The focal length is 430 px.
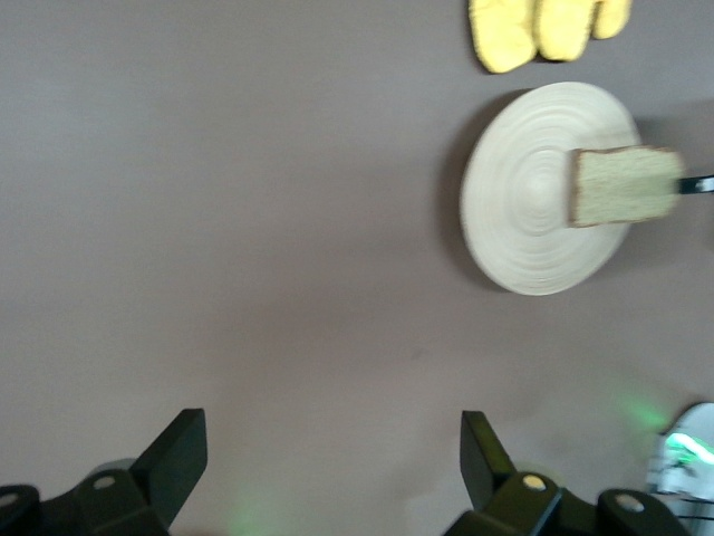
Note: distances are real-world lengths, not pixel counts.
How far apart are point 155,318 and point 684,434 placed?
1.042 metres

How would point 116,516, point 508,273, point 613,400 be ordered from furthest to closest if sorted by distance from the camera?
point 613,400, point 508,273, point 116,516

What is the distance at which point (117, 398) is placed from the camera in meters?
0.555

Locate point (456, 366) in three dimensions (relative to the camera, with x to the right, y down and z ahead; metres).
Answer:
(0.157, 0.153, 0.704)

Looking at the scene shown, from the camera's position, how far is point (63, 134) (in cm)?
45.6

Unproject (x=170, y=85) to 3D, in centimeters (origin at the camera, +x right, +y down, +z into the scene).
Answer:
(-21.0, -20.6, 47.3)

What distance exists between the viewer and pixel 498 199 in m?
0.616

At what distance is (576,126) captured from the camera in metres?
0.610

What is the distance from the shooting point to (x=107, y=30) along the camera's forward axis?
44.2cm

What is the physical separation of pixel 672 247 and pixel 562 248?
272 mm

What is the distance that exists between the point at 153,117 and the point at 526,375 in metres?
0.688

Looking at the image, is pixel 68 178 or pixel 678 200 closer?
pixel 68 178

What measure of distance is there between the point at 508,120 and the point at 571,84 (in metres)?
0.099

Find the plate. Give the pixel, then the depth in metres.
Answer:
(526, 213), 0.641 metres

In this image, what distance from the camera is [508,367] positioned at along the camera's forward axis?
0.738 m

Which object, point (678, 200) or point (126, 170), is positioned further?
point (678, 200)

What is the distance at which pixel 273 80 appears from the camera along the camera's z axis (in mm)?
502

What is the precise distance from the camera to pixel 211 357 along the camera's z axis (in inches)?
22.69
